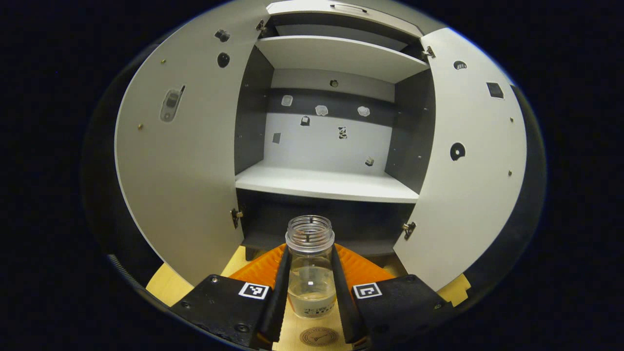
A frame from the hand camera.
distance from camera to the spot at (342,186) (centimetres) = 37.2
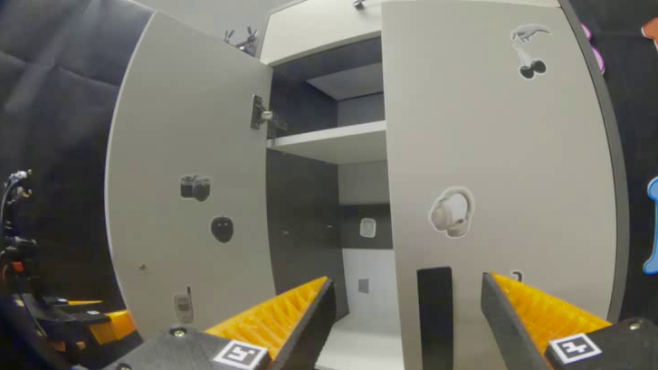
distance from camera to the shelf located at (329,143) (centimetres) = 49.2
